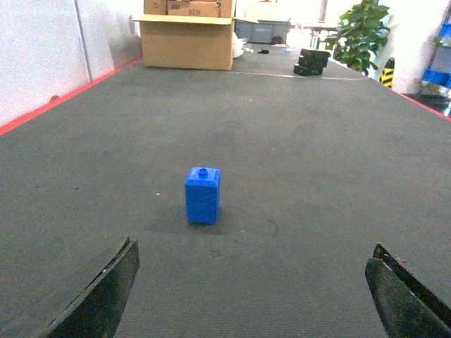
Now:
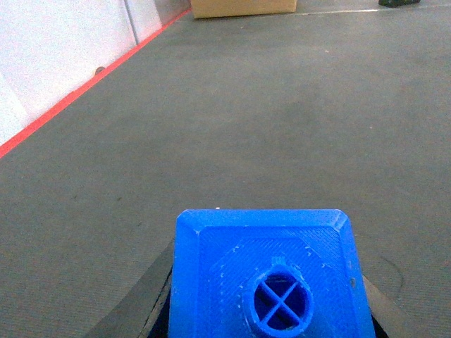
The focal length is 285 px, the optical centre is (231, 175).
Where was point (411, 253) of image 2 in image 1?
[285, 216]
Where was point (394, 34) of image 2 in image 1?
[301, 93]
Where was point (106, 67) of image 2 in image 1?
[60, 96]
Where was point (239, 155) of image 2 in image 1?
[176, 162]
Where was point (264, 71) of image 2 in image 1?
[201, 110]
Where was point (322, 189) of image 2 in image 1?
[234, 184]
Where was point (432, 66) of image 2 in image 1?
[321, 115]
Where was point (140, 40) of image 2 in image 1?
[94, 78]
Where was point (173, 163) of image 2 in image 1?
[123, 166]
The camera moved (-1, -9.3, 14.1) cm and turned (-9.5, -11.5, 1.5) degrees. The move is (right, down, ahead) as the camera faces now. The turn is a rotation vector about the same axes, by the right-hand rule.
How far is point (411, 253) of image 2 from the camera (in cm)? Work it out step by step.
Match in image 1: (285, 216)
Lens distortion: small
Without the rotation = (285, 216) rotated by (9.5, 11.5, -1.5) degrees = (347, 167)
Parallax in y = 167 - 253 = -86 px
Pixels from centre = 167 - 175 = -8 px
Depth = (focal length * move down - pixels from centre * move ahead) / parallax = (285 * (-9.3) - (-8) * 14.1) / (-86) = (-2650.5 - (-112.8)) / (-86) = -2537.7 / (-86) = 29.5 cm
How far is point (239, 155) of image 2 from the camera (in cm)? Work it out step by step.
Match in image 1: (176, 162)
Lens distortion: small
Without the rotation = (176, 162) rotated by (9.5, 11.5, -1.5) degrees = (233, 115)
Parallax in y = 115 - 155 = -40 px
Pixels from centre = 115 - 175 = -60 px
Depth = (focal length * move down - pixels from centre * move ahead) / parallax = (285 * (-9.3) - (-60) * 14.1) / (-40) = (-2650.5 - (-846)) / (-40) = -1804.5 / (-40) = 45.1 cm
